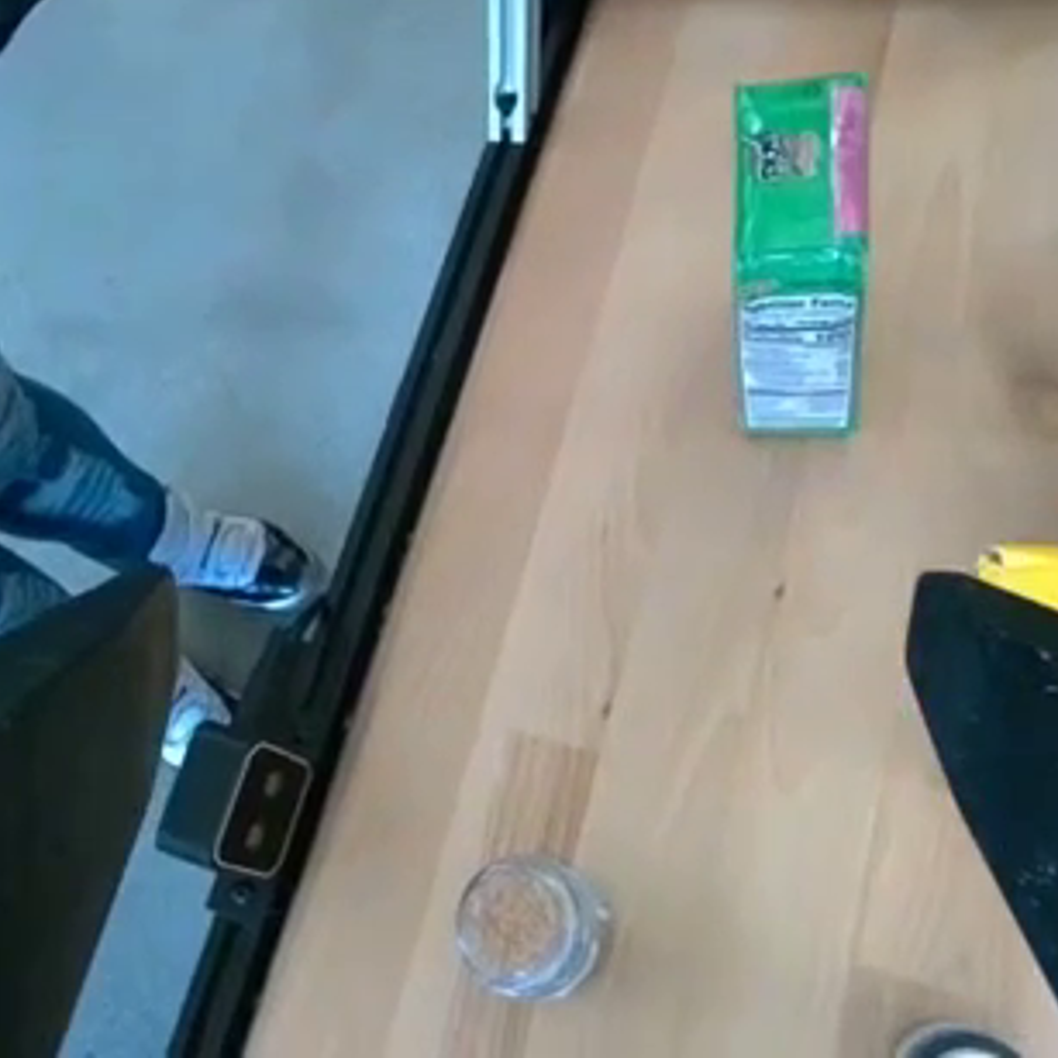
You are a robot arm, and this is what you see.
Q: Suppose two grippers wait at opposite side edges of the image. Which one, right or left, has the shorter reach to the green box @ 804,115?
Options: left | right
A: right
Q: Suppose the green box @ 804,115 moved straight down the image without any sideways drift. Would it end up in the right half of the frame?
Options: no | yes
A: yes
